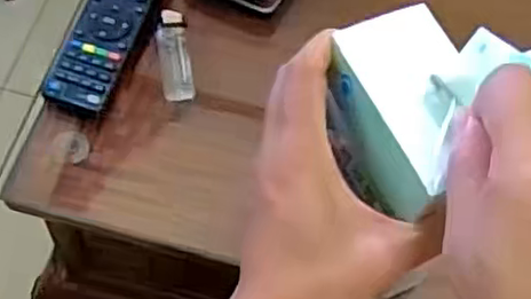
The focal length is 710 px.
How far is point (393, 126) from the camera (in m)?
0.311
